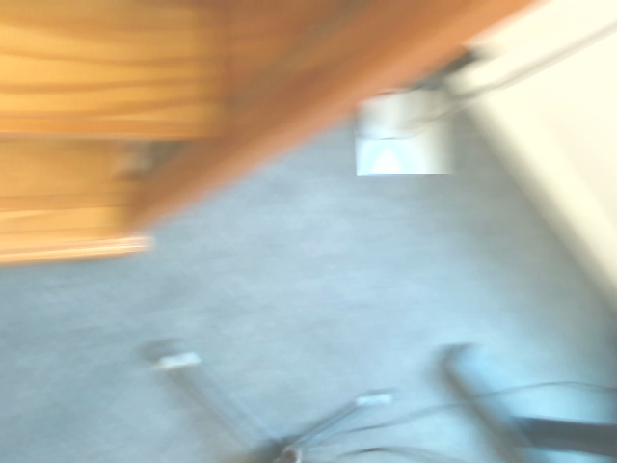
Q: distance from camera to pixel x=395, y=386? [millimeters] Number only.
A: 1290
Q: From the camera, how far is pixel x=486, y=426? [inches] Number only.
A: 56.4
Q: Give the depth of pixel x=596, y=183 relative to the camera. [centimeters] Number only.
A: 153.2
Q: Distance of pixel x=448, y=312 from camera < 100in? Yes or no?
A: Yes
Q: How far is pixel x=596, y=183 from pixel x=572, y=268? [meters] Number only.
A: 0.294
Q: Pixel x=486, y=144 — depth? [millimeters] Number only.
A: 1566
